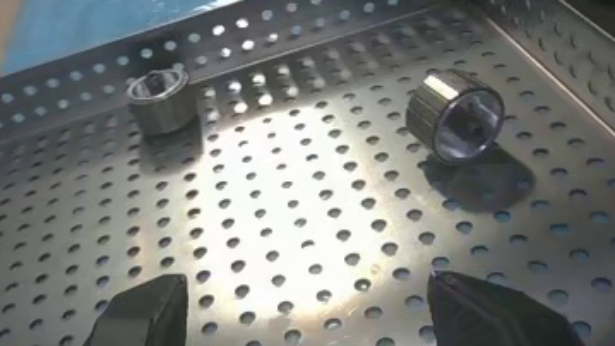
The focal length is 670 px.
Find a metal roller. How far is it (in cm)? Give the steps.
Pixel: (458, 115)
Endpoints: (422, 81), (488, 147)
Size in pixels = sqrt((488 - 422)**2 + (147 - 81)**2) = 93 px
True size ~ 3.9 cm
Depth = focal length * true size / size in pixels = 670 * 3.9 / 93 = 28.1 cm
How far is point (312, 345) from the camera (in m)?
0.233
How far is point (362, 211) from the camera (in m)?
0.276
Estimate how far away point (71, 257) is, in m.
0.311
